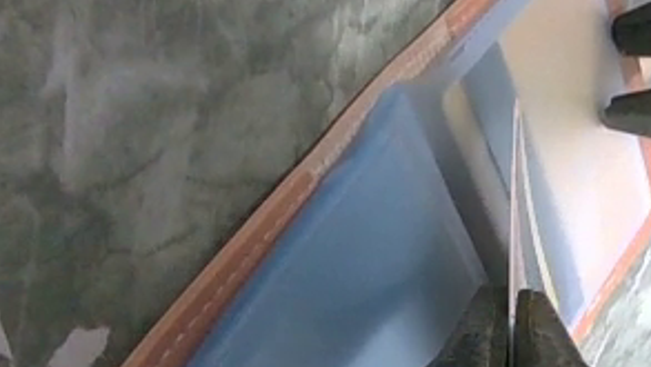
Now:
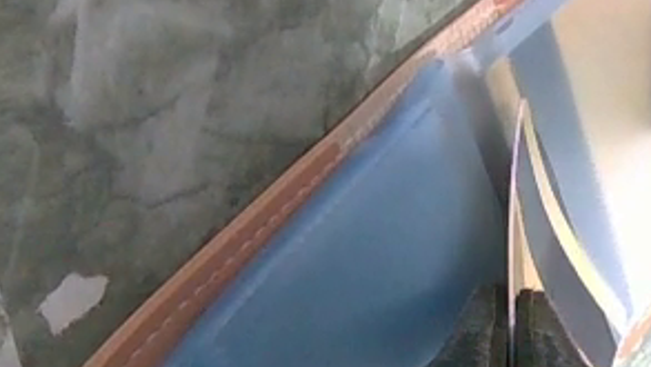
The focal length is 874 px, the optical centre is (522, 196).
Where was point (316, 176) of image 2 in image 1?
[293, 210]
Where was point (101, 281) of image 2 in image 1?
[103, 332]
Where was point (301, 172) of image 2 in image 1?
[279, 208]
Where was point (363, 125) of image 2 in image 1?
[332, 157]
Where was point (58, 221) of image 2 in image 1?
[61, 280]
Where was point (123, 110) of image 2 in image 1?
[113, 169]
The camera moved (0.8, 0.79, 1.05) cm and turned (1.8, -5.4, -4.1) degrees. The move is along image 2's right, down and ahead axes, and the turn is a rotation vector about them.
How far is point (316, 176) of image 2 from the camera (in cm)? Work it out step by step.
Match in image 1: (293, 210)
Lens distortion: small
Corrected for the turn = (293, 210) rotated by (-1.8, 5.4, 4.1) degrees = (378, 224)
Parallax in x = 378 - 316 = 62 px
Pixels from centre = 378 - 522 = -144 px
Depth = (focal length * move right - pixels from centre * move ahead) / parallax = (874 * 0.8 - (-144) * 1.05) / 62 = (699.2 - (-151.2)) / 62 = 850.4 / 62 = 13.7 cm
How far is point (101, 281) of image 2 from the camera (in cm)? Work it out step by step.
Match in image 1: (103, 332)
Lens distortion: small
Corrected for the turn = (103, 332) rotated by (-1.8, 5.4, 4.1) degrees = (189, 328)
Parallax in x = 189 - 101 = 88 px
Pixels from centre = 189 - 522 = -333 px
Depth = (focal length * move right - pixels from centre * move ahead) / parallax = (874 * 0.8 - (-333) * 1.05) / 88 = (699.2 - (-349.65)) / 88 = 1048.85 / 88 = 11.9 cm
